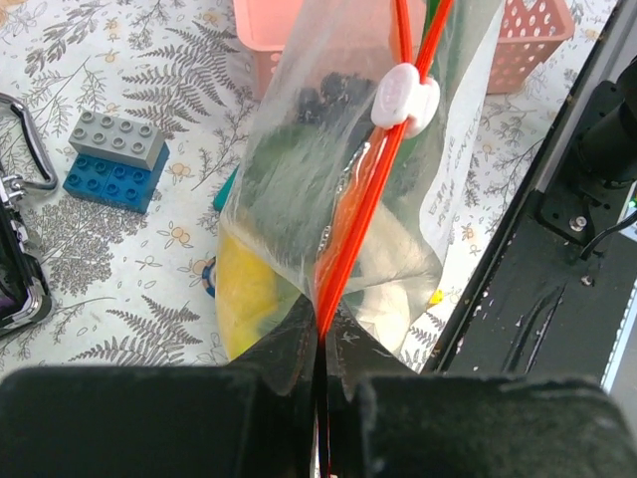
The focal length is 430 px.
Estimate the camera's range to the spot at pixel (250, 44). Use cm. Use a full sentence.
The depth of the spot at pixel (250, 44) is 33.3cm.

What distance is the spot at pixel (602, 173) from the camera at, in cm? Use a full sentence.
The spot at pixel (602, 173) appears at a camera distance of 39.7cm.

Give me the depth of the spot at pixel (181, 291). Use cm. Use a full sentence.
The z-distance from the camera to the spot at pixel (181, 291) is 34.7cm.

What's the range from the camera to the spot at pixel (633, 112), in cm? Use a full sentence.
The depth of the spot at pixel (633, 112) is 33.1cm.

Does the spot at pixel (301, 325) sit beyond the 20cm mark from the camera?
no

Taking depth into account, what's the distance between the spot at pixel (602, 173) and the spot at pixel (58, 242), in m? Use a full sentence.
The spot at pixel (602, 173) and the spot at pixel (58, 242) are 0.488m apart.

